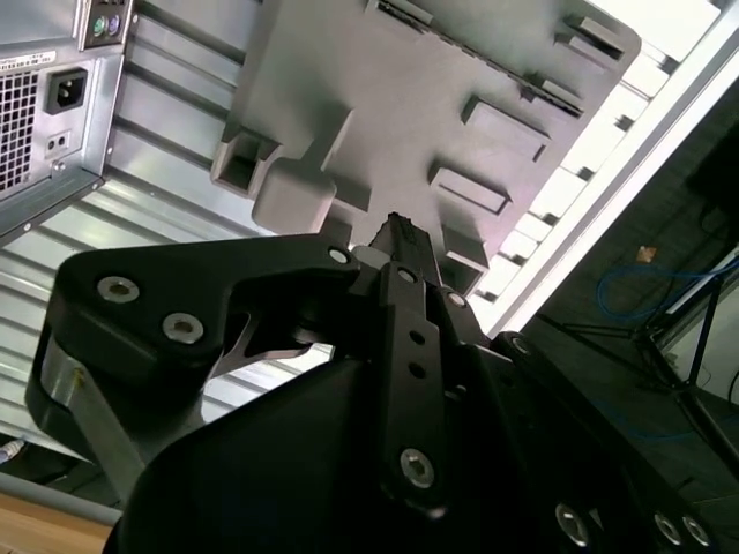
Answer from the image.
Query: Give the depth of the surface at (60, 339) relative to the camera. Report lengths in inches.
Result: 2.9in
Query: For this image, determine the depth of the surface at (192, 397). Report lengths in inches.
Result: 3.0in
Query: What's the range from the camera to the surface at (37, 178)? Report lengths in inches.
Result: 11.3in
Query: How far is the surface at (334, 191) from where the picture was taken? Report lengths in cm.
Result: 19.1cm
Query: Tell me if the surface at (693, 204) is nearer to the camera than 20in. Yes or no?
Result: no
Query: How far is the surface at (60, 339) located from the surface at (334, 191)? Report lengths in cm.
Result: 13.0cm
